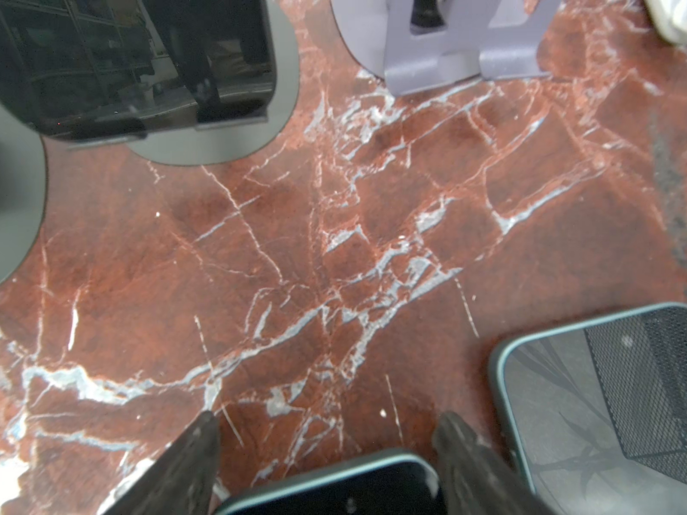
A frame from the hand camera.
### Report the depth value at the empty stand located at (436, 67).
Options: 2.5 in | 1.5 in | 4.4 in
4.4 in

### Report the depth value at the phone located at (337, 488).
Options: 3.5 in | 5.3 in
3.5 in

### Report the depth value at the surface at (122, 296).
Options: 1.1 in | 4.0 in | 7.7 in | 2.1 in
4.0 in

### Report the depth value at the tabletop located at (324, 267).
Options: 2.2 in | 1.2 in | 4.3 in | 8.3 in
4.3 in

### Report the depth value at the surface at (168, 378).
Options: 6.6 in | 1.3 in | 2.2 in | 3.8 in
3.8 in

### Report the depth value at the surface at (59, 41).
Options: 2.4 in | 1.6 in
2.4 in

